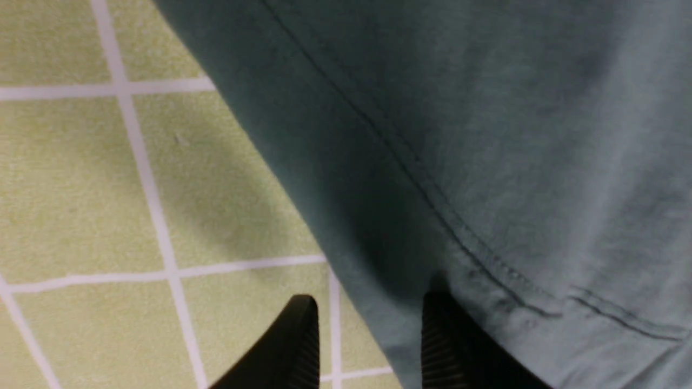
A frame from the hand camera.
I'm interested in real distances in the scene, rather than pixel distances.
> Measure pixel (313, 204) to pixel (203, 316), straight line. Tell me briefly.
1.9 inches or so.
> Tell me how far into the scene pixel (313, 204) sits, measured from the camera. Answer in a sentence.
It's roughly 4.6 inches from the lens.
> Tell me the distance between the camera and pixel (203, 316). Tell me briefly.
Approximately 5.3 inches.
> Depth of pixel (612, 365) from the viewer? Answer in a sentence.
I'd say 6.0 inches.
